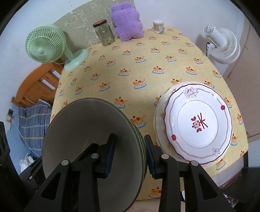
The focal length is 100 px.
Estimate how far from the lens the surface at (71,138) is. No need to be exact. Don't use digits. five inches
what's the real distance the surface at (115,83) to the yellow tablecloth at (146,65)
No need to be exact. Don't use digits. five inches
In this image, which is closer: the yellow tablecloth at (146,65) or the surface at (69,76)? the yellow tablecloth at (146,65)
Need to know how much deeper the surface at (153,74) is than the surface at (185,98). No need to be exact. Don't use digits. four inches
Find which of the surface at (205,150) and the surface at (117,158) lies farther from the camera. the surface at (205,150)
depth from camera for the surface at (115,83)
No need to be exact. Don't use digits. twelve inches
